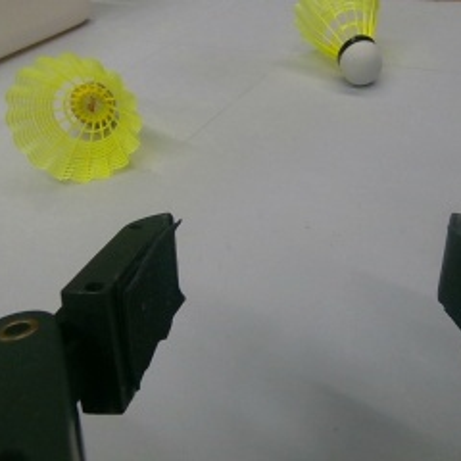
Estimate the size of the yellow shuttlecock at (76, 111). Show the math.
Real size ≈ 6.2 cm
Edge pixels: (39, 168), (105, 69)
Size in the image = √((105 - 39)² + (168 - 69)²) = 119 px
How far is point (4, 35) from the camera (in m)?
0.375
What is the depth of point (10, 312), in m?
0.164
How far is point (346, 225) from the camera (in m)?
0.181
